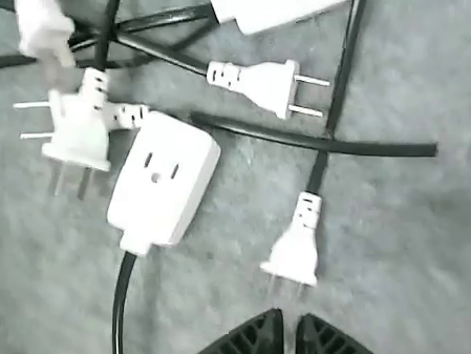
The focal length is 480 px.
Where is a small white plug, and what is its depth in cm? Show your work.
Position in the image: (269, 84)
Edge pixels: (268, 62), (269, 110)
Size in pixels = √((269 − 268)² + (110 − 62)²) = 48 px
Physical size ≈ 2.1 cm
Distance = focal length × physical size / size in pixels = 480 × 2.1 / 48 = 21.0 cm
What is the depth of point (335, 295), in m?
0.220
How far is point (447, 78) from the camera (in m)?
0.214
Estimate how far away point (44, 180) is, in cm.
21.8
